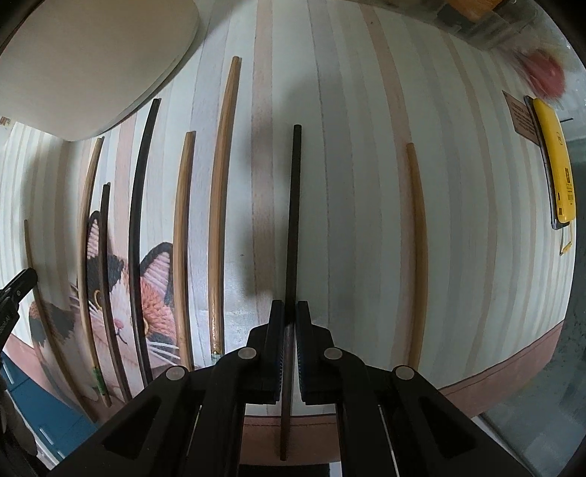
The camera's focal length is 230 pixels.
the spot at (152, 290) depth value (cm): 13.0
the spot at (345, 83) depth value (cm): 11.3
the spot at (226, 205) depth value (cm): 12.3
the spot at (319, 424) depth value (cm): 14.5
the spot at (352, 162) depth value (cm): 11.9
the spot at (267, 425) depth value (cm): 14.6
